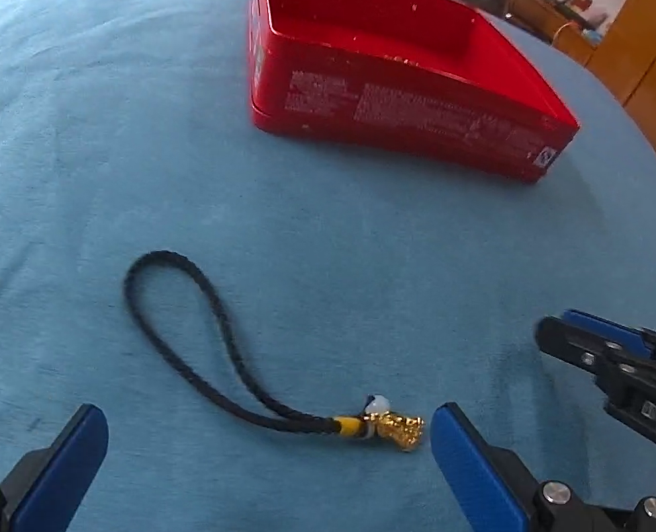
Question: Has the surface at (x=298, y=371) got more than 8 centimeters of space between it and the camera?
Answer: yes

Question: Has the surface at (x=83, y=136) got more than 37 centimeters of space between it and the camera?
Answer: no

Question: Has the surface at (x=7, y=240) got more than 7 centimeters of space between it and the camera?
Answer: yes

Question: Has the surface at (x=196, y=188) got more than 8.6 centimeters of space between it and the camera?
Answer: yes

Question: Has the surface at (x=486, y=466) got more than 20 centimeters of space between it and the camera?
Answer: no

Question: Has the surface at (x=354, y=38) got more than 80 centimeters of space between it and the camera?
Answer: no

